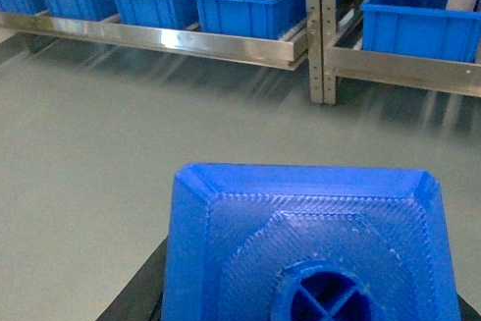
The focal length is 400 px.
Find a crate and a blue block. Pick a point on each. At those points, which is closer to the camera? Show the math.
Crate: at (257, 2), depth ≈ 139.2 cm
Blue block: at (309, 266), depth ≈ 6.4 cm
Compare the depths: 6.4 < 139.2
Closer: blue block
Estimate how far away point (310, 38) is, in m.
1.513
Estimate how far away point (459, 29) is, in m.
1.145
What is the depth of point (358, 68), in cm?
134.5
